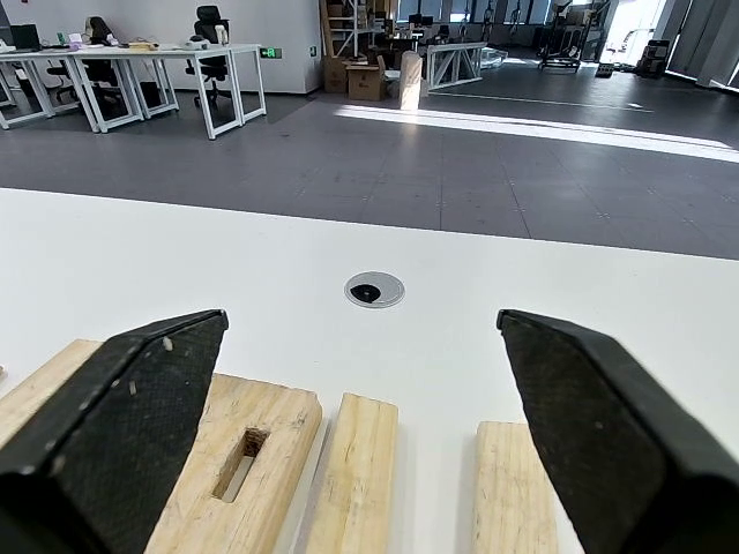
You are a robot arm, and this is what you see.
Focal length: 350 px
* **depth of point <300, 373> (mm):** 259
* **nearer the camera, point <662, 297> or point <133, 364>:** point <133, 364>
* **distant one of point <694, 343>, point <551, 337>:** point <694, 343>
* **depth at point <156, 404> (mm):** 69
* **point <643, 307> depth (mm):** 320
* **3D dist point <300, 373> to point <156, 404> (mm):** 194
